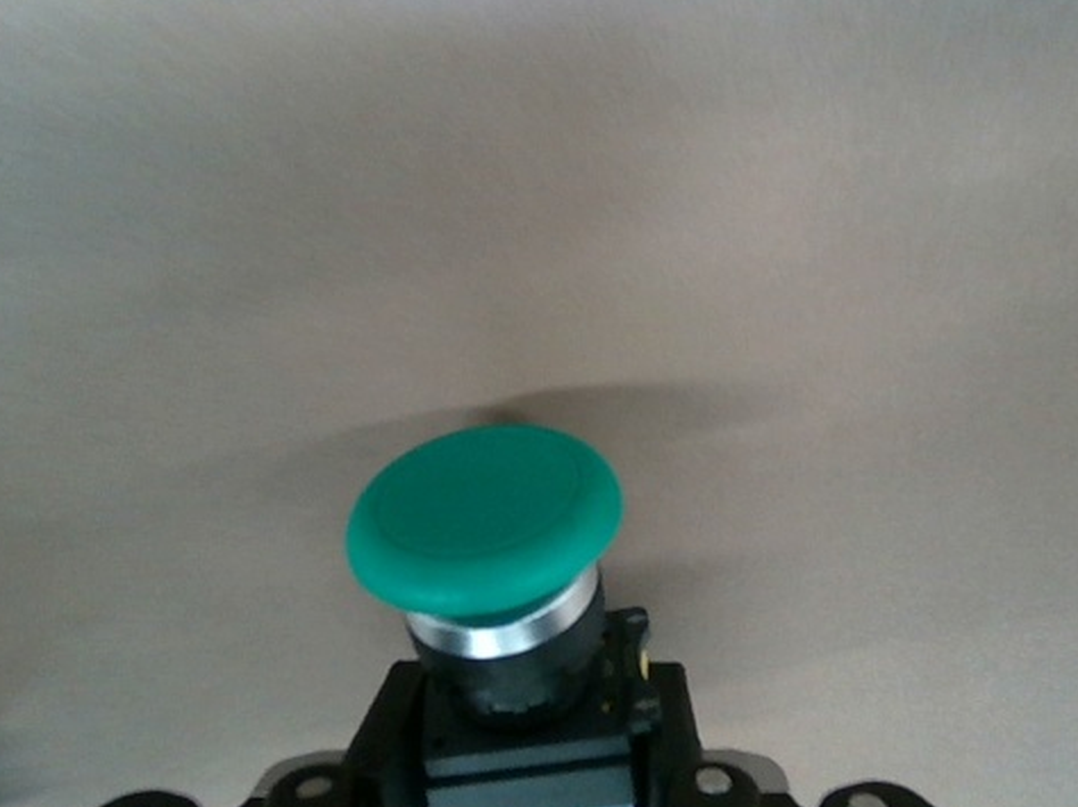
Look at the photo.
Operator: How much is the width of the green button?
Robot: 3.9 cm
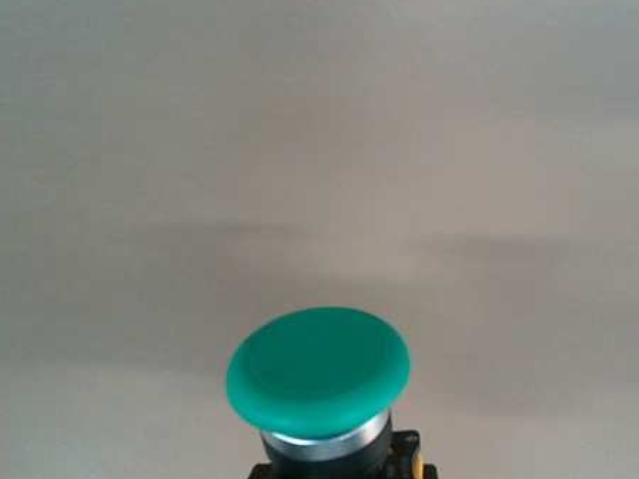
Operator: How much is the width of the green-capped button?
Robot: 3.9 cm
